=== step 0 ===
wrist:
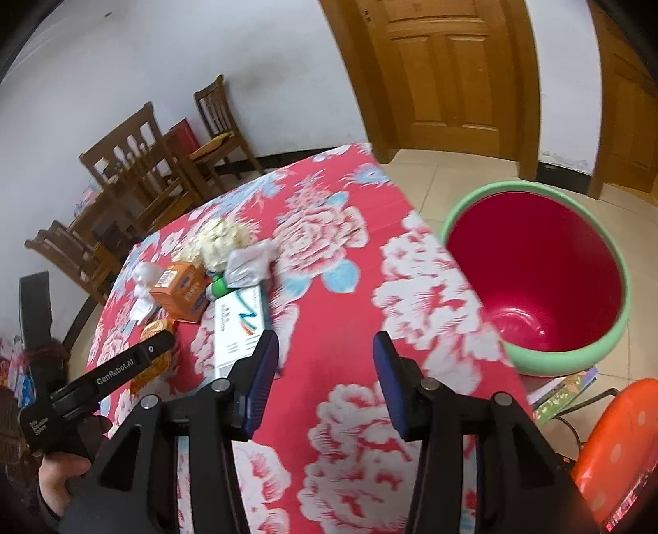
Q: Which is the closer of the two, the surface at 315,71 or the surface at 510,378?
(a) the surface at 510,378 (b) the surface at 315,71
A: a
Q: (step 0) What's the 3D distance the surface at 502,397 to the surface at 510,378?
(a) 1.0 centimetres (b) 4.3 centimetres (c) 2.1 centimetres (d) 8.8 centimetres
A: d
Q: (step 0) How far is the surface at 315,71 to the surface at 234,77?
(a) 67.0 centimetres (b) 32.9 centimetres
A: a
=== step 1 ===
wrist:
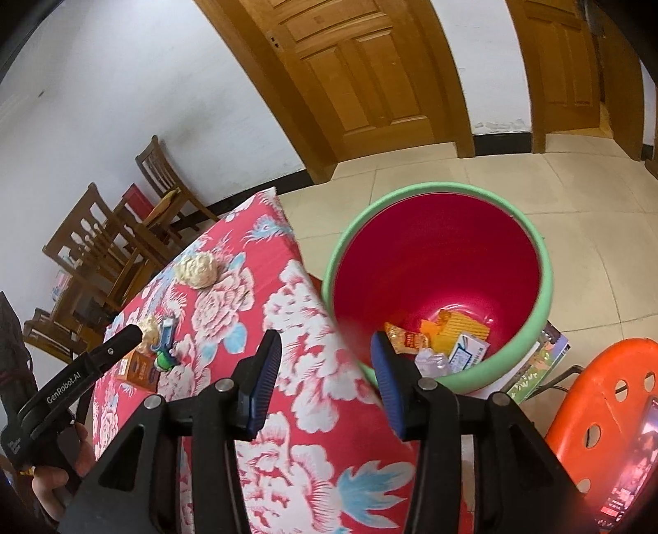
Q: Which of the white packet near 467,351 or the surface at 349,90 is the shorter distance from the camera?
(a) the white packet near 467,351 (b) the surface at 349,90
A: a
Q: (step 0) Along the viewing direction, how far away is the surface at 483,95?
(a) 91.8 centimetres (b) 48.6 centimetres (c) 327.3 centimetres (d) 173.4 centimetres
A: a
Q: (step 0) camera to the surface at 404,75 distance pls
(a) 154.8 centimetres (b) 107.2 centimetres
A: b
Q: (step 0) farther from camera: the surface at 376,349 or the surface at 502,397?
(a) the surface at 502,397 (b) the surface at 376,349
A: b
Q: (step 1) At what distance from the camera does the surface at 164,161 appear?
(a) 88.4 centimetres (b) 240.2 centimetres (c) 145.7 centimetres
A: c
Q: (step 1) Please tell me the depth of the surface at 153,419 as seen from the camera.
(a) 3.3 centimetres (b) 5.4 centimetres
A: b
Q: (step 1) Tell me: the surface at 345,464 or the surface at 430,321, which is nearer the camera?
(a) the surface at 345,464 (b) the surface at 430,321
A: a
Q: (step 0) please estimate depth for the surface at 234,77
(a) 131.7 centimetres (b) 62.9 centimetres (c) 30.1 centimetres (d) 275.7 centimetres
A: a
